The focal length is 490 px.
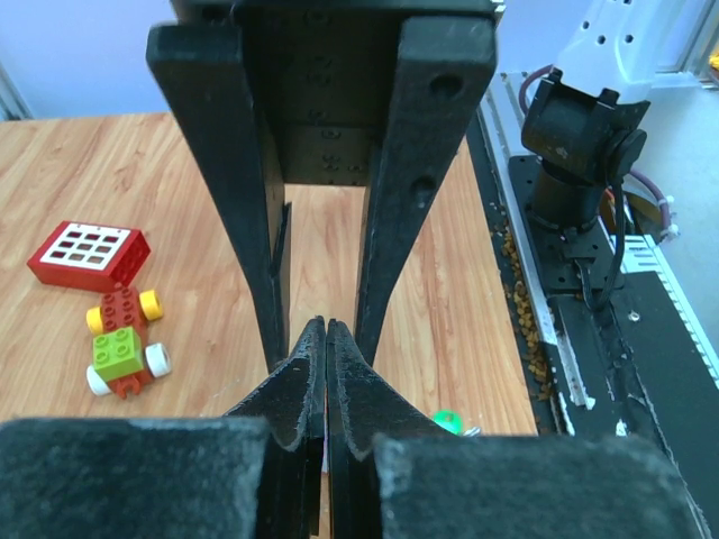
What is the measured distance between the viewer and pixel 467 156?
589mm

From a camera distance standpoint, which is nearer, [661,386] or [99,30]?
[661,386]

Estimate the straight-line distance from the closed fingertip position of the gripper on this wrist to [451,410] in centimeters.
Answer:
25.7

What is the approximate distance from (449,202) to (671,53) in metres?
0.427

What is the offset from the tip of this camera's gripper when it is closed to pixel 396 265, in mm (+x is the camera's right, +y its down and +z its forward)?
(21, -20, 2)

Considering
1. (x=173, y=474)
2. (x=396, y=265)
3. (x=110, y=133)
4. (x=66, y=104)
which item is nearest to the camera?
(x=173, y=474)

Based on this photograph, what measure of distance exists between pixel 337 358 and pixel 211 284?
0.387 meters

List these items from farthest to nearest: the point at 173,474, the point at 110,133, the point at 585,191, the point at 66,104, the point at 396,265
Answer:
1. the point at 66,104
2. the point at 110,133
3. the point at 585,191
4. the point at 396,265
5. the point at 173,474

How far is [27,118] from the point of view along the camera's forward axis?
764mm

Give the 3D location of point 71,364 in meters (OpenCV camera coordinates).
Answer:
(-0.256, 0.084, 0.414)

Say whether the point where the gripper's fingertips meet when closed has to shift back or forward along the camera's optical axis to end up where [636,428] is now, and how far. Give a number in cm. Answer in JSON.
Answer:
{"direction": "forward", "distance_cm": 21.3}

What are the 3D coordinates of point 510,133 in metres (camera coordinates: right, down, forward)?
(0.187, -0.170, 0.616)

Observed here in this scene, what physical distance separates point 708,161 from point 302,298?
482 mm

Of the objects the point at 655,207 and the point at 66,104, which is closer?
the point at 655,207

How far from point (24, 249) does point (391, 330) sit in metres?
0.416

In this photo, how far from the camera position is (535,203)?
49.0 cm

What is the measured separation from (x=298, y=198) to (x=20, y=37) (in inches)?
19.98

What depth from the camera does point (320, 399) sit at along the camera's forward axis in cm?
9.1

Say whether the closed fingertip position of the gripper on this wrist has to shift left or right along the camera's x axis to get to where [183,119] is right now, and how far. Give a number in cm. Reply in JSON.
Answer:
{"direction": "left", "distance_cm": 3.3}

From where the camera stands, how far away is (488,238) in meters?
0.498

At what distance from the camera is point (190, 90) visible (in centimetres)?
11.0

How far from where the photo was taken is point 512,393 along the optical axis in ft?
1.261

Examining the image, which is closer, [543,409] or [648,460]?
[648,460]

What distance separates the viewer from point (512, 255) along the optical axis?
0.496 meters

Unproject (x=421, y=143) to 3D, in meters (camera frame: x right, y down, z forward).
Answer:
(0.016, -0.032, 0.124)

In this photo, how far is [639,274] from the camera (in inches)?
17.82

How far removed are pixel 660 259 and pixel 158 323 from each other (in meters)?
0.472
